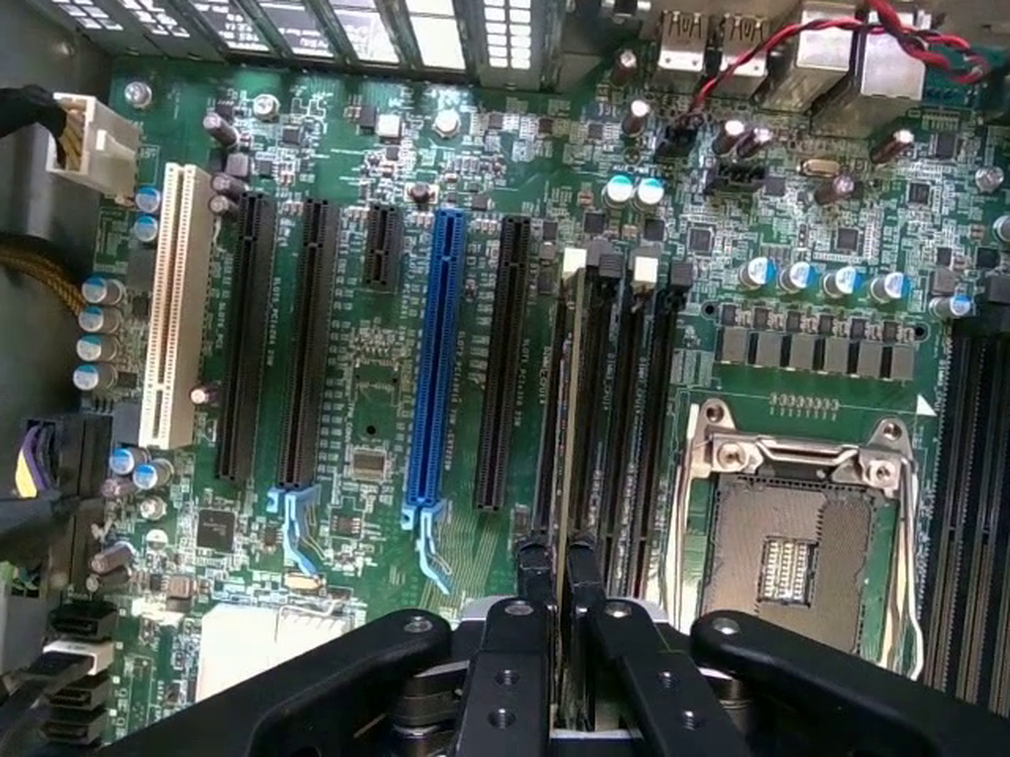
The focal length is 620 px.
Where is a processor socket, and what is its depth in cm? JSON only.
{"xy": [789, 544], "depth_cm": 19.5}
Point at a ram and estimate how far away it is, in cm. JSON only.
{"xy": [561, 410], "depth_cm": 19.4}
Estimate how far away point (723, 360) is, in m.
0.193
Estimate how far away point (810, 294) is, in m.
0.196
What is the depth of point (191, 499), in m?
0.202
